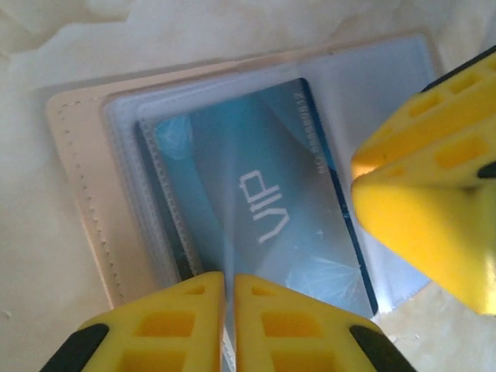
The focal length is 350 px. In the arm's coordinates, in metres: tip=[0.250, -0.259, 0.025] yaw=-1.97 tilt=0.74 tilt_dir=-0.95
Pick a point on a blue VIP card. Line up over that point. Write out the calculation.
Blue VIP card: pixel (248, 179)
Spot straight below the gripper: (208, 282)
Error right in the image ≈ 0.011 m
Error up in the image ≈ 0.032 m
Image right, in the arm's axes = (cos(yaw), sin(yaw)) = (cos(-1.97), sin(-1.97)) = (-0.389, -0.921)
Image up, in the arm's axes = (-sin(yaw), cos(yaw)) = (0.921, -0.389)
Move = error right × image right + error up × image up = 0.011 × (-0.389, -0.921) + 0.032 × (0.921, -0.389) = (0.025, -0.023) m
Target = tip + move = (0.250, -0.259) + (0.025, -0.023) = (0.275, -0.282) m
Length of the move = √(0.025² + (-0.023)²) = 0.034 m
Lined up before moving (within 0.02 m)? 0.034 ≥ 0.02, so no
